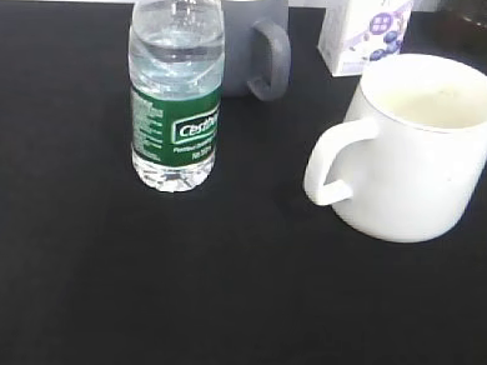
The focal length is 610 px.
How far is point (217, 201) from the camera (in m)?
0.418
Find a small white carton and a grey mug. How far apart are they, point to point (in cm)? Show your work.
Small white carton: pixel (366, 26), depth ≈ 49.6 cm
Grey mug: pixel (256, 36), depth ≈ 45.9 cm
Difference across the image ≈ 9.6 cm
Depth difference = 49.6 - 45.9 = 3.7 cm
Total distance = sqrt(difference across the image^2 + depth difference^2) = sqrt(9.6^2 + 3.7^2) = 10.3 cm
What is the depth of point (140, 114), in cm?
38.9
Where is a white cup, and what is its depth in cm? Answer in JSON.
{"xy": [410, 144], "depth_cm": 35.2}
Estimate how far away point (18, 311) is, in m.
0.352
